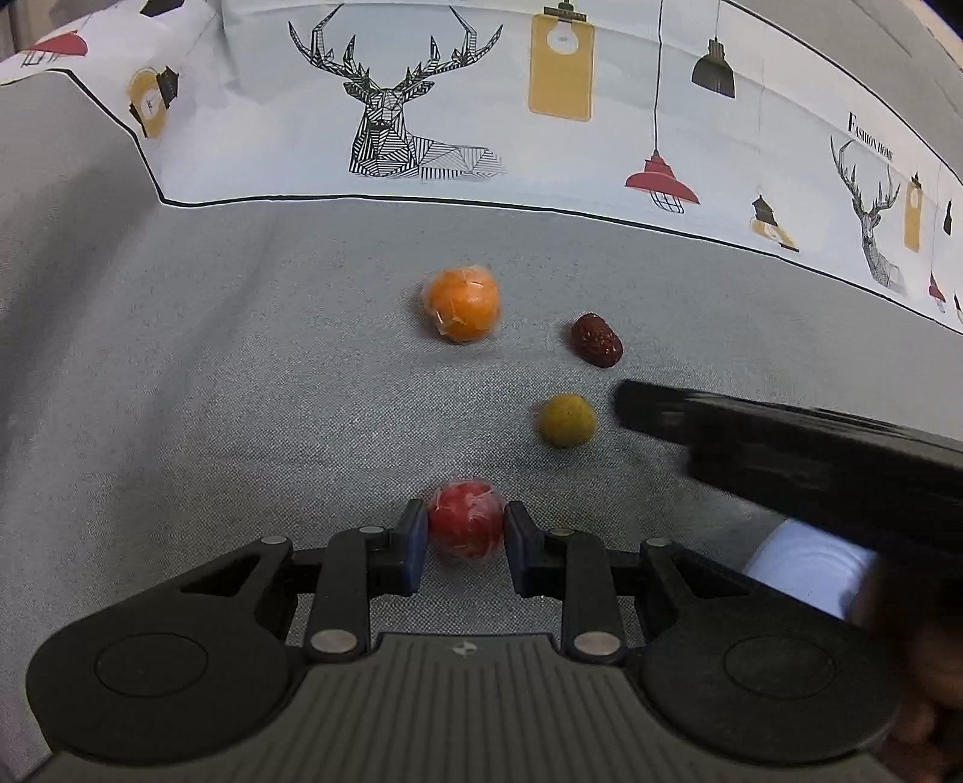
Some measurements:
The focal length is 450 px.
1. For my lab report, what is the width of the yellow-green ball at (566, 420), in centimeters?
3.0 cm
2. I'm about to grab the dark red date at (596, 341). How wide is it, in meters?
0.033 m
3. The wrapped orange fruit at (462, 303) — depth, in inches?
8.6 in
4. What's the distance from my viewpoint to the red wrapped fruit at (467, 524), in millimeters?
148 mm
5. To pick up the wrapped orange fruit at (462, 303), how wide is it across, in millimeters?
38 mm
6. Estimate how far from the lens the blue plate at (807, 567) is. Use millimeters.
184 mm
